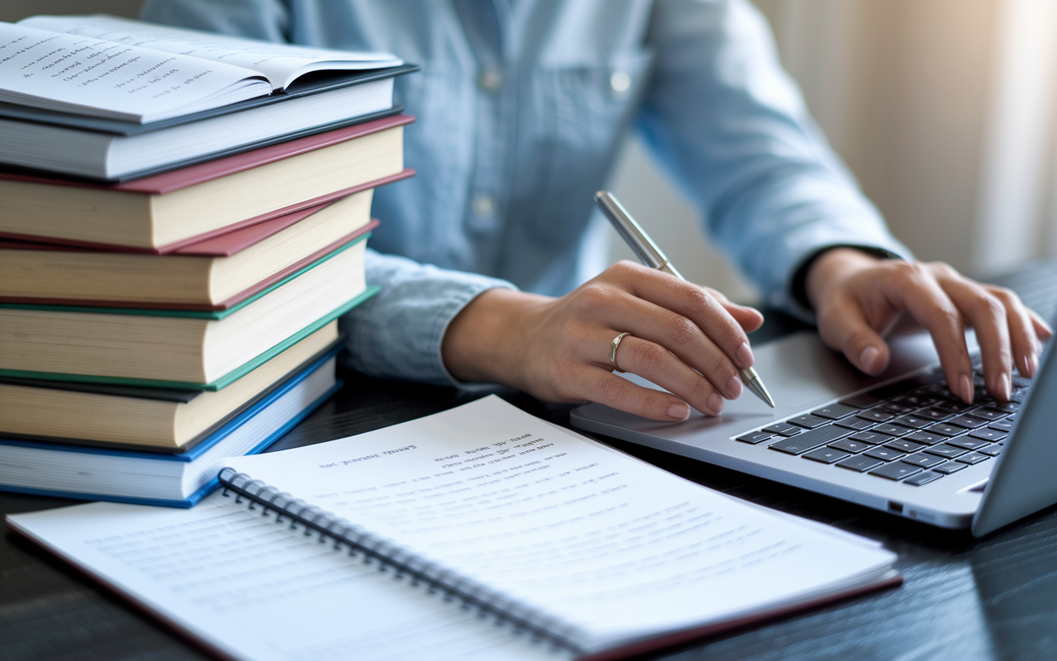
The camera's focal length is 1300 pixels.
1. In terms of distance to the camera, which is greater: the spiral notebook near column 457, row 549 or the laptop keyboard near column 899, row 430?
The laptop keyboard
